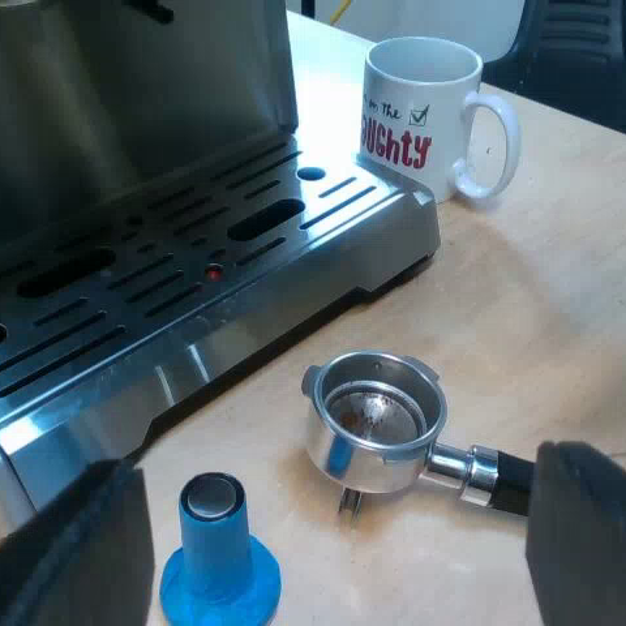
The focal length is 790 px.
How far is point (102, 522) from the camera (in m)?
0.096
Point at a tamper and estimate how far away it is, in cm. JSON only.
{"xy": [217, 548], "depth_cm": 29.7}
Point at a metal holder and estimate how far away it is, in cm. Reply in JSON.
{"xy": [377, 420], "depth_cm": 36.1}
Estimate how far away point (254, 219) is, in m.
0.468
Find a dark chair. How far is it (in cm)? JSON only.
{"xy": [603, 52], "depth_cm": 113.4}
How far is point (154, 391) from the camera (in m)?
0.378
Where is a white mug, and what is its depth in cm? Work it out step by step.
Pixel: (427, 115)
Opposite edges: (362, 115), (518, 126)
Apparent size = sqrt((518 - 362)^2 + (126 - 115)^2) = 156 px
Real size: about 10.9 cm
Depth = focal length * real size / apparent size = 790 * 10.9 / 156 = 55.2 cm
